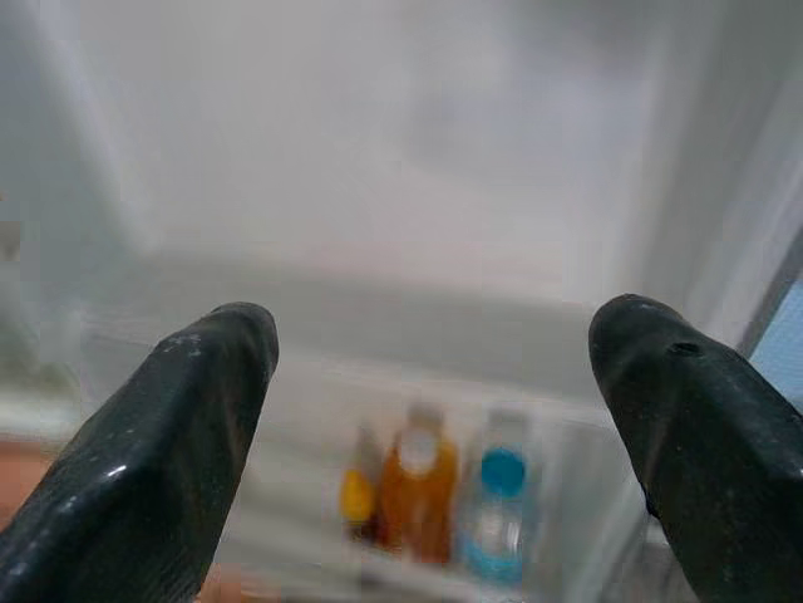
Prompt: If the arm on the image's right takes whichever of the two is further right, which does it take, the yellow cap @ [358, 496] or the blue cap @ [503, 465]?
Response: The blue cap.

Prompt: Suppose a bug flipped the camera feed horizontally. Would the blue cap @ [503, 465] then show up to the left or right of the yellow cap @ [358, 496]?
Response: Left.

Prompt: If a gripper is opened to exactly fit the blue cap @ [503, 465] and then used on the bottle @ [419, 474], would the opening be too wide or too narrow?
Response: Too narrow.

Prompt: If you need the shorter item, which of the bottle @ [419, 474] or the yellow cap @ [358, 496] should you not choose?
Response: The bottle.

